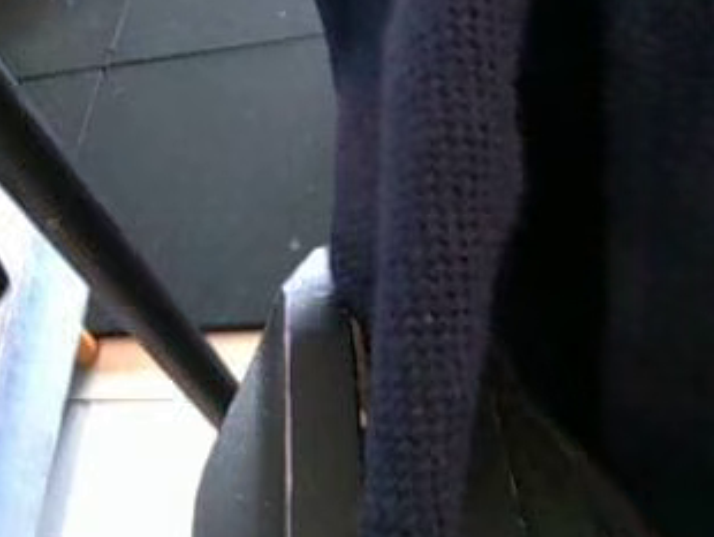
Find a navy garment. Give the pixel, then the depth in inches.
(699, 67), 2.7 in
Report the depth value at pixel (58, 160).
Roughly 9.2 in.
